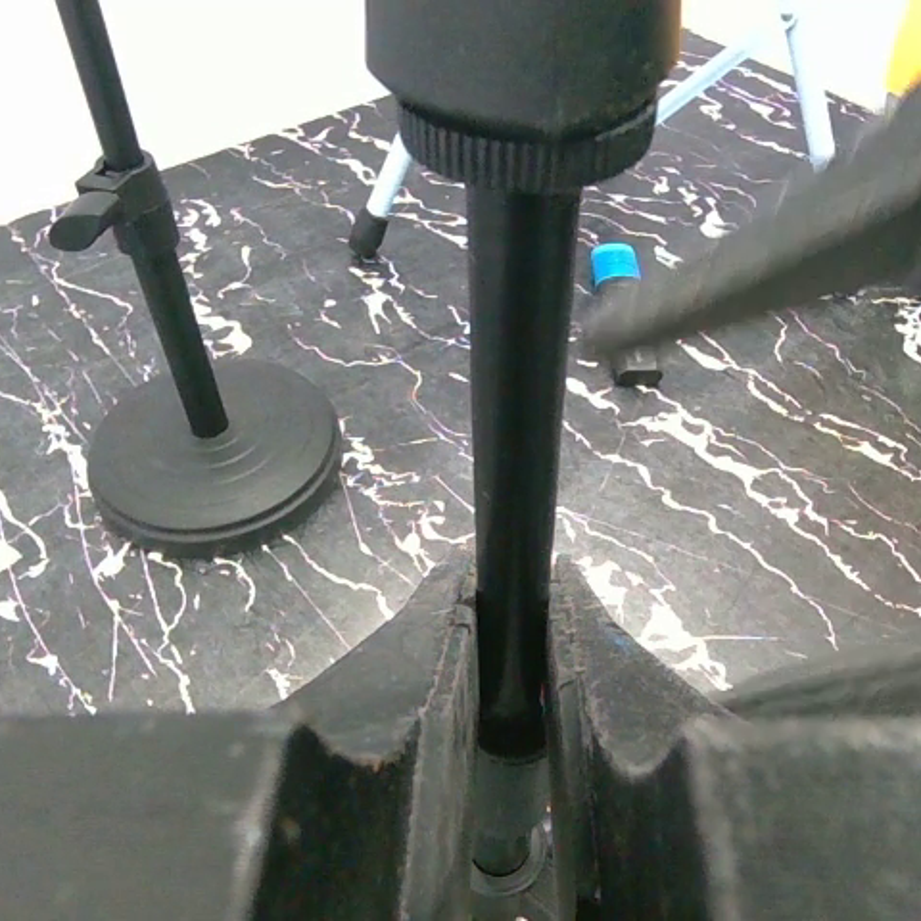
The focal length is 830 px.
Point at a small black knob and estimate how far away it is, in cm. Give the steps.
Pixel: (91, 212)
Edge pixels: (58, 247), (111, 194)
Size in pixels = √((111 − 58)² + (247 − 194)²) = 75 px
Actual size ≈ 2.4 cm
Distance = focal length × actual size ÷ size in pixels = 830 × 2.4 ÷ 75 = 26.6 cm
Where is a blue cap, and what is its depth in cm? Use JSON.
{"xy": [611, 254], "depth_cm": 48.3}
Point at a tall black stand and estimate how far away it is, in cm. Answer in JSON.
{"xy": [210, 478], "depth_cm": 35.4}
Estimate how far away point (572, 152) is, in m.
0.064
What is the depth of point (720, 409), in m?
0.423
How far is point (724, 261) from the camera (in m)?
0.116
